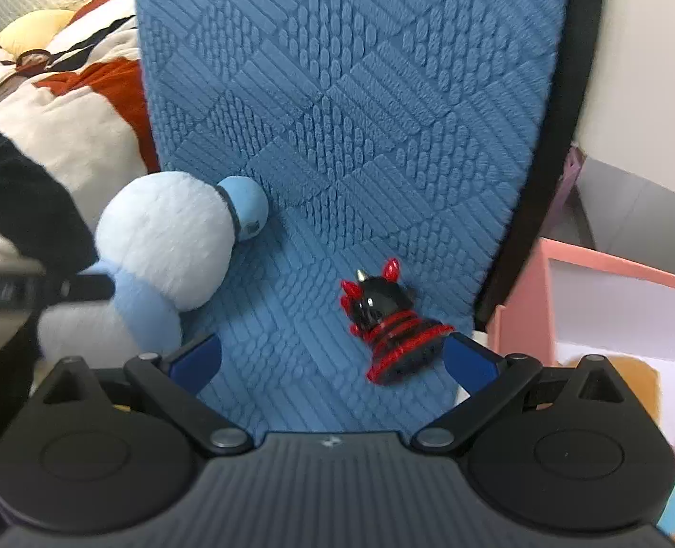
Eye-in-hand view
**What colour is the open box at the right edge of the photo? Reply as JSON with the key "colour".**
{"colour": "pink"}

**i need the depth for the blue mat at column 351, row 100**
8.8 inches.

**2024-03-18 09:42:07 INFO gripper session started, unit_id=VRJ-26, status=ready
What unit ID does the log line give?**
The unit ID in the log line is VRJ-26.

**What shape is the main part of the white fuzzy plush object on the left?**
Rounded, like a ball

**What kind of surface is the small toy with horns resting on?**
A blue quilted fabric surface

